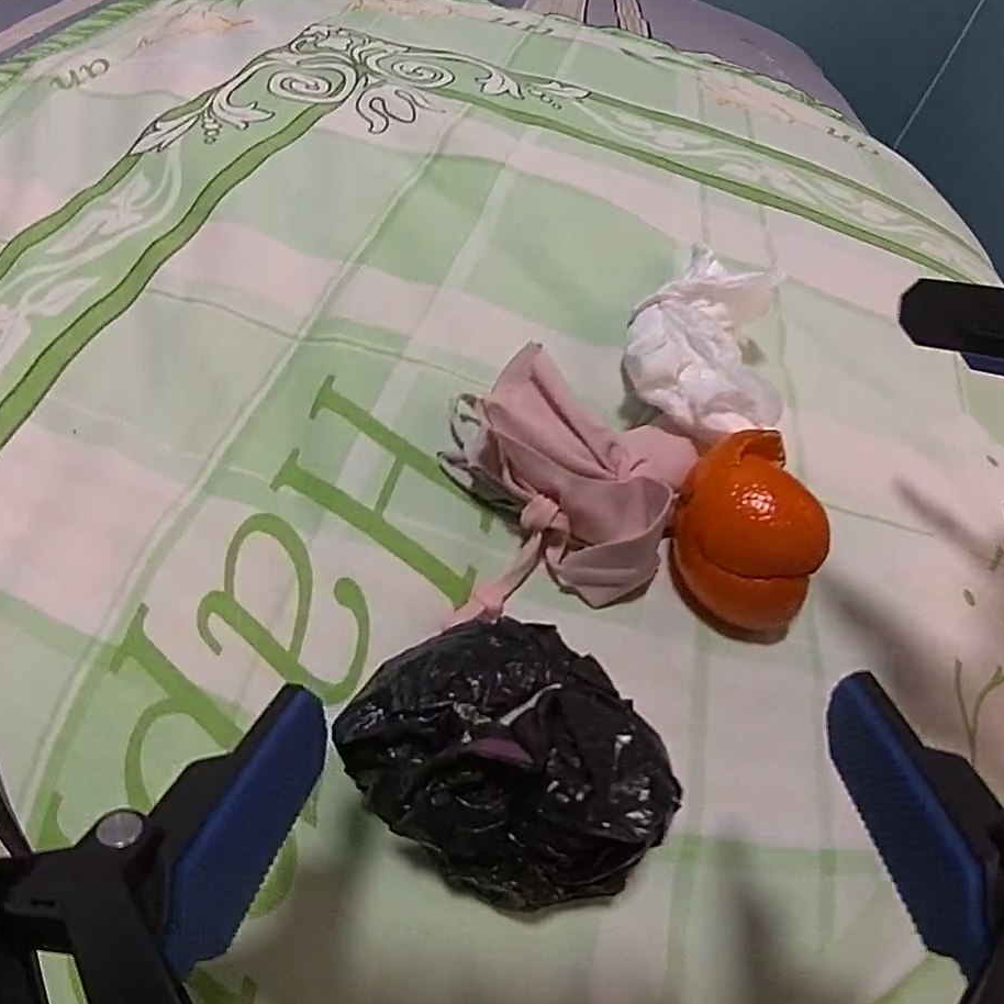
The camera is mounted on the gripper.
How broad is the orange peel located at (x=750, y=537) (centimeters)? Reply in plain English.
The breadth of the orange peel located at (x=750, y=537) is about 5.0cm.

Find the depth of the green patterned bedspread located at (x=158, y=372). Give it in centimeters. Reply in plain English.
Seen from the camera, the green patterned bedspread located at (x=158, y=372) lies at a depth of 21.2cm.

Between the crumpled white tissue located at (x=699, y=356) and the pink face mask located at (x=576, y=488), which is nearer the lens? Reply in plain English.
The nearer to the camera, of the pink face mask located at (x=576, y=488) and the crumpled white tissue located at (x=699, y=356), is the pink face mask.

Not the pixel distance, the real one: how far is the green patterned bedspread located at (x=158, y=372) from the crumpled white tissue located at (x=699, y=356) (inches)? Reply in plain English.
The distance separating the green patterned bedspread located at (x=158, y=372) and the crumpled white tissue located at (x=699, y=356) is roughly 8.0in.

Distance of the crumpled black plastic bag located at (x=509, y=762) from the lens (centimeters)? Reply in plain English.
The camera sees the crumpled black plastic bag located at (x=509, y=762) at a depth of 12.2cm.

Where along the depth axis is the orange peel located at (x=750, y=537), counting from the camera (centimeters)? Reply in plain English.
Relative to the camera, the orange peel located at (x=750, y=537) sits at a depth of 19.5cm.

